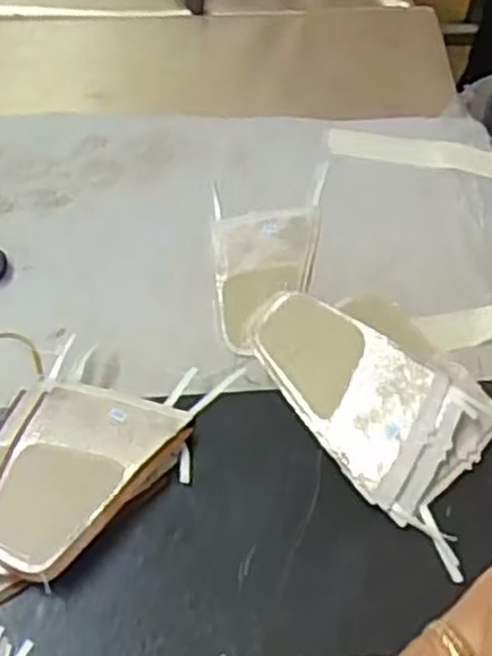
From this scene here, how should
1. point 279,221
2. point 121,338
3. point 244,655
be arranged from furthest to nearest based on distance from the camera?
point 279,221 → point 121,338 → point 244,655

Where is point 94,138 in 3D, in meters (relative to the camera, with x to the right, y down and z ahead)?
(-0.090, -0.113, 0.459)

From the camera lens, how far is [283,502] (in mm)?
339

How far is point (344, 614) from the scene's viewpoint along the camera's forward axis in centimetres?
32.0

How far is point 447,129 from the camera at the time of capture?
0.474m

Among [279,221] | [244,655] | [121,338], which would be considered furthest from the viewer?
[279,221]

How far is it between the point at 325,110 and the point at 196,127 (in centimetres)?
7.9

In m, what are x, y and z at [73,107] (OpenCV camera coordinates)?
(-0.106, -0.136, 0.472)

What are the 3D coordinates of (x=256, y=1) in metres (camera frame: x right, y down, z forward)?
(0.008, -0.227, 0.538)

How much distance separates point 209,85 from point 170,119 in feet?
0.148

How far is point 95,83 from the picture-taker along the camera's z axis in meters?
0.484

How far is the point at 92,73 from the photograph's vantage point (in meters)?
0.490

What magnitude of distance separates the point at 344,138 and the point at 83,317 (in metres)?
0.189

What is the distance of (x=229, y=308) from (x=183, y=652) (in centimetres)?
16.5

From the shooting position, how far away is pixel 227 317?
40.8 cm

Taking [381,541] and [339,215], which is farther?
[339,215]

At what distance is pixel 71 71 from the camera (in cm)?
48.9

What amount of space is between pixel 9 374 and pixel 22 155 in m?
0.142

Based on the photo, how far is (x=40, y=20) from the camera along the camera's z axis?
1.697ft

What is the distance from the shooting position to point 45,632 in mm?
312

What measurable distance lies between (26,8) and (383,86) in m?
0.251

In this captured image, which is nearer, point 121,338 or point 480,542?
point 480,542
